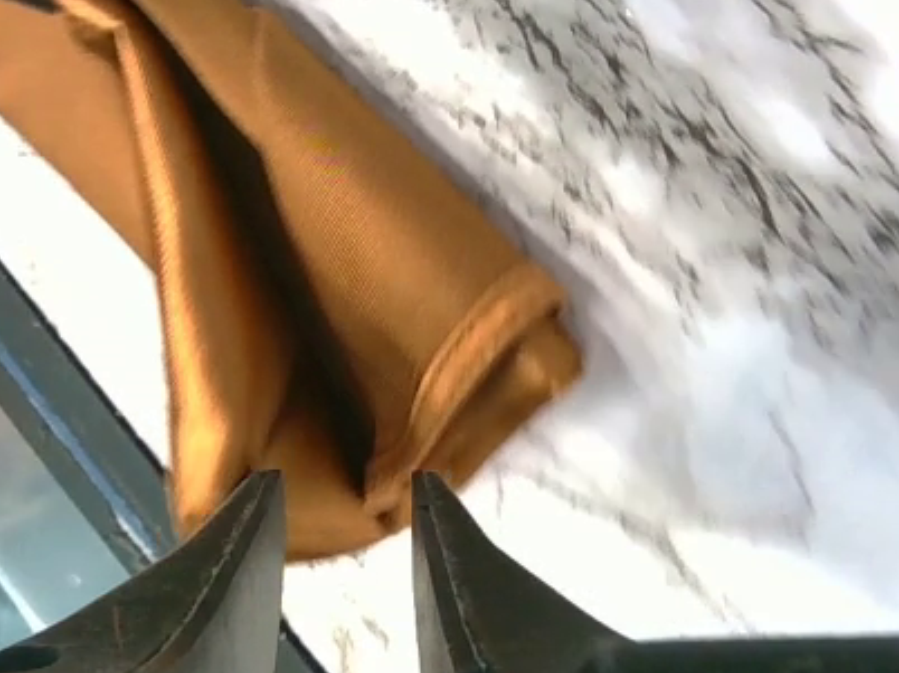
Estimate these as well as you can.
lateral delta fingertips to the cloth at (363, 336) Answer: Right by 0.1 inches
How far forward must the end effector still travel before its fingertips come level with the cloth? Answer: 1.2 inches
